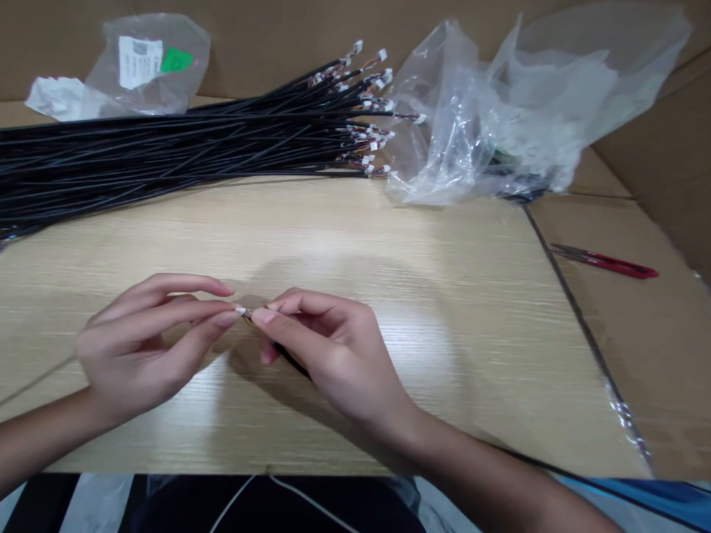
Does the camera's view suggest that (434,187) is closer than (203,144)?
No

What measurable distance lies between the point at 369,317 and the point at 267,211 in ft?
0.67

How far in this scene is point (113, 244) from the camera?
0.18 m

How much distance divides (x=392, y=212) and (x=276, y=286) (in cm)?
19.7

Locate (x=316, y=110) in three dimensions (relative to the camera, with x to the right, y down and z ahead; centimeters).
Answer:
(-4.6, -24.0, 27.1)

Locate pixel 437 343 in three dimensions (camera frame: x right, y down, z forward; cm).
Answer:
(7.2, 9.9, 26.6)

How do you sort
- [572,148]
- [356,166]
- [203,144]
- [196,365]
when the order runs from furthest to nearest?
[572,148] > [356,166] > [203,144] > [196,365]

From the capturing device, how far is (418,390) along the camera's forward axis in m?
0.24

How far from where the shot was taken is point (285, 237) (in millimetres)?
256

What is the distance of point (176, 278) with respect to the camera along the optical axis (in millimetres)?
111

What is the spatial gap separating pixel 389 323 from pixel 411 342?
29mm

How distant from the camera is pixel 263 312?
0.445 feet

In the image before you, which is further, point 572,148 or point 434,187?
point 572,148

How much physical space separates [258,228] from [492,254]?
0.922 ft

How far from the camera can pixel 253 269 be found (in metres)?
0.23

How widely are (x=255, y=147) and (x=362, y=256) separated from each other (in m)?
0.21

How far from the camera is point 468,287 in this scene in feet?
1.02

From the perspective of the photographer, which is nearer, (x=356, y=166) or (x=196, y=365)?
(x=196, y=365)

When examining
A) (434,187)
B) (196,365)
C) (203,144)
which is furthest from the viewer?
(434,187)

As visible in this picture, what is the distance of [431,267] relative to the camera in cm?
30.8

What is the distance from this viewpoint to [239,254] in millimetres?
228

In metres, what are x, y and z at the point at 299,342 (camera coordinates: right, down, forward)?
(-0.029, 0.053, 0.120)

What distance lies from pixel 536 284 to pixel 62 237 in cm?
53.3
